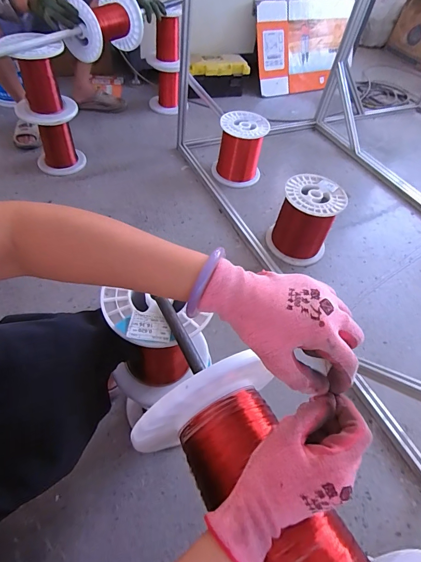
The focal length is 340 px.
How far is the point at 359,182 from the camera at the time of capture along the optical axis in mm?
1460

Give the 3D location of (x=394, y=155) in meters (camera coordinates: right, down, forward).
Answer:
(0.933, -0.639, 1.667)

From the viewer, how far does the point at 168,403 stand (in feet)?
1.12

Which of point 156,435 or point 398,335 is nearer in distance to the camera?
point 156,435

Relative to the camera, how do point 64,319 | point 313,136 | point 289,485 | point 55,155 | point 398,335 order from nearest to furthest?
point 289,485
point 64,319
point 398,335
point 55,155
point 313,136

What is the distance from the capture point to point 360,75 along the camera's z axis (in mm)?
2139

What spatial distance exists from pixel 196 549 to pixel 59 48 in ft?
4.29

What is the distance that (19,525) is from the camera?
2.228 feet

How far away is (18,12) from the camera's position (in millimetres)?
1095

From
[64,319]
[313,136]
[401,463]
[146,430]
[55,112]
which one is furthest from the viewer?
[313,136]

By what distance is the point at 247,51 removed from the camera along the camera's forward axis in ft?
6.09

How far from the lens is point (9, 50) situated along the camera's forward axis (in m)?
0.94

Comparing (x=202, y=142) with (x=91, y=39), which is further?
(x=202, y=142)

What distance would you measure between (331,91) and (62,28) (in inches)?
52.29

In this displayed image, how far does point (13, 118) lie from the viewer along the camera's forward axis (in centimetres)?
149.3

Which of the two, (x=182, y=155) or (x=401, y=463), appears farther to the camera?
(x=182, y=155)

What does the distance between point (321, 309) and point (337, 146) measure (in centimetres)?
157.7

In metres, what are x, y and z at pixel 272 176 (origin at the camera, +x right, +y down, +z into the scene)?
(0.273, -0.463, 1.443)

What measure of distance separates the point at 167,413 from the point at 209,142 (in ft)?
4.67

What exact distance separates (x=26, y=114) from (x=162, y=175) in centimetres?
53.6

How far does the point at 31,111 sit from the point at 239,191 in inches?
33.07

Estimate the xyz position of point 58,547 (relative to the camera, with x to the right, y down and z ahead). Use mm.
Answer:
(-285, 494, 672)

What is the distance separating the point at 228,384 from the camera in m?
0.37
